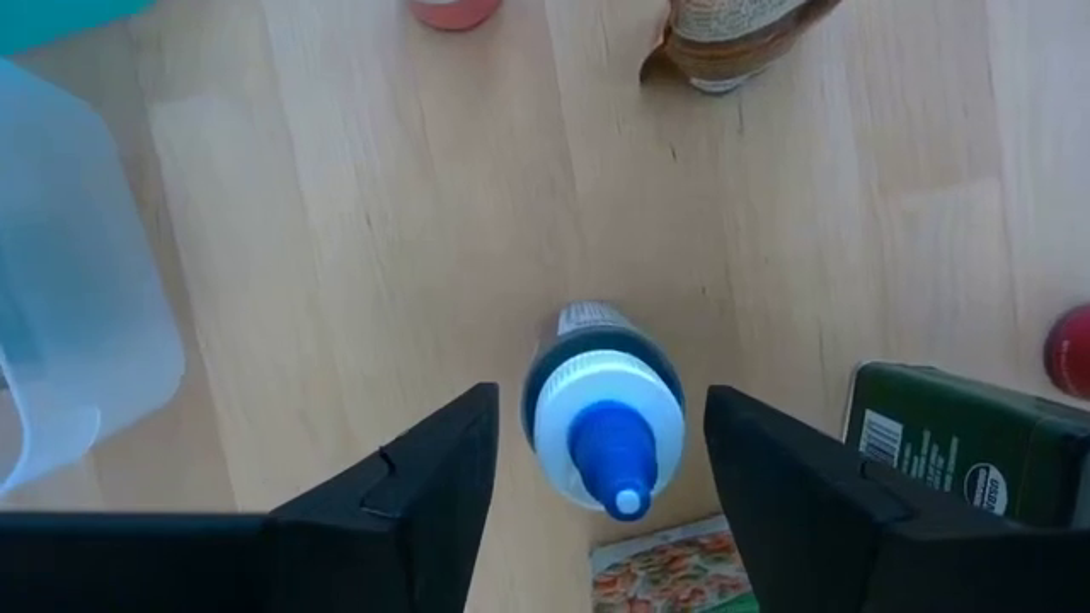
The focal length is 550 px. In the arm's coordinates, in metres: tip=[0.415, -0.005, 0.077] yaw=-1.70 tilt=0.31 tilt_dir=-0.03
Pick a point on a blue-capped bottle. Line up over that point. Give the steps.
Blue-capped bottle: at (603, 397)
Where the gripper would land: (601, 408)
Offset right in the image ≈ -0.001 m
Offset up in the image ≈ 0.004 m
Image right, in the arm's axes = (cos(yaw), sin(yaw)) = (cos(-1.70), sin(-1.70)) = (-0.129, -0.992)
Image up, in the arm's axes = (-sin(yaw), cos(yaw)) = (0.992, -0.129)
Move = offset right × image right + offset up × image up = -0.001 × (-0.129, -0.992) + 0.004 × (0.992, -0.129) = (0.004, 0.000) m
Target = tip + move = (0.415, -0.005) + (0.004, 0.000) = (0.419, -0.005) m
Length of the move = √(0.004² + 0.000²) = 0.004 m
Already lined up (within 0.02 m)? 0.004 < 0.02, so yes
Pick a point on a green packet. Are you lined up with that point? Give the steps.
Green packet: at (981, 440)
Where the gripper would land: (601, 408)
Offset right in the image ≈ 0.094 m
Offset up in the image ≈ -0.014 m
Image right, in the arm's axes = (cos(yaw), sin(yaw)) = (cos(-1.70), sin(-1.70)) = (-0.129, -0.992)
Image up, in the arm's axes = (-sin(yaw), cos(yaw)) = (0.992, -0.129)
Move = offset right × image right + offset up × image up = 0.094 × (-0.129, -0.992) + (-0.014) × (0.992, -0.129) = (-0.026, -0.091) m
Target = tip + move = (0.415, -0.005) + (-0.026, -0.091) = (0.389, -0.096) m
Length of the move = √((-0.026)² + (-0.091)²) = 0.095 m
Lined up (within 0.02 m)? 0.095 ≥ 0.02, so no
